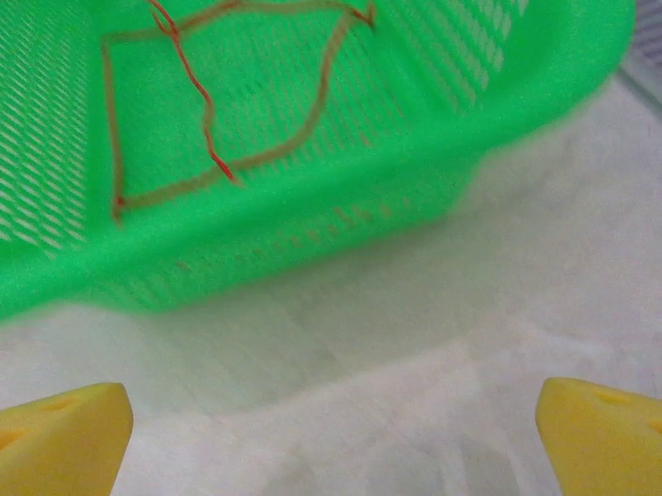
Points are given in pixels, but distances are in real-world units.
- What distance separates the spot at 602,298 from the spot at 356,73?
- 18.6 centimeters
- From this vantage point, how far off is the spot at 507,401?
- 15.9 centimeters
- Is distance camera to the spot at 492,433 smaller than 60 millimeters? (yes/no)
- No
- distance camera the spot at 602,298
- 17.2 centimeters
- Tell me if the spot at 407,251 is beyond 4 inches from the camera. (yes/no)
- Yes
